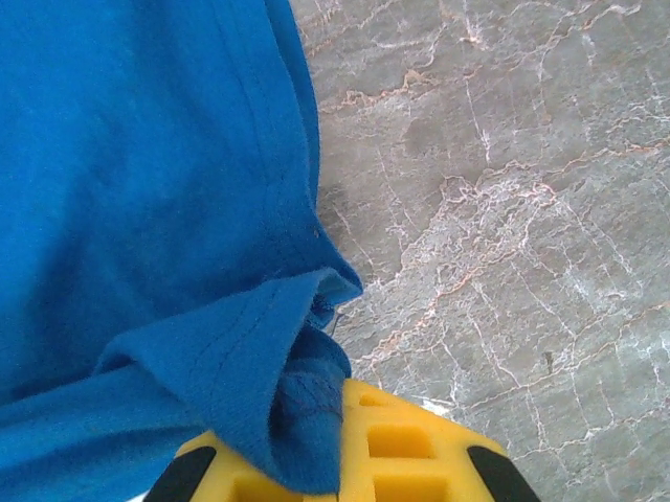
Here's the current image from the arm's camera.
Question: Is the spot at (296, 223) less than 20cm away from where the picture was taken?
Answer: yes

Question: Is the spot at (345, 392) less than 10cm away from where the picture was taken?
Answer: yes

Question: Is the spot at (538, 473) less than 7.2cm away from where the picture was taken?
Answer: no

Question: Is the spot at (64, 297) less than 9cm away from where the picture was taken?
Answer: no

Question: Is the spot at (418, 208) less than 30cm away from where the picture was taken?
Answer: yes

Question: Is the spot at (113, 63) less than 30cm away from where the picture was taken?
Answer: yes

